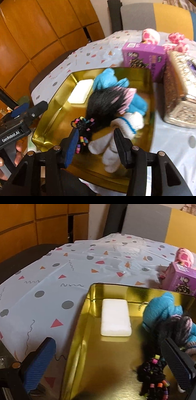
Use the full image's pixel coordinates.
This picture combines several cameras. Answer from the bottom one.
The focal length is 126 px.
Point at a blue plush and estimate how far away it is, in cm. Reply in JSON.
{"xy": [162, 307], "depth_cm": 22.7}
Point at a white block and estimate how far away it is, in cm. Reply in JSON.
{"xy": [115, 320], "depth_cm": 25.0}
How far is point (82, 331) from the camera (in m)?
0.235
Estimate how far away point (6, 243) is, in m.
0.532
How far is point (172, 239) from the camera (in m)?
0.833
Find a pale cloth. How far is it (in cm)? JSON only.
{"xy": [68, 273], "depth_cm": 41.9}
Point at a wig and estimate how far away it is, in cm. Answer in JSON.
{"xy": [156, 371], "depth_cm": 16.3}
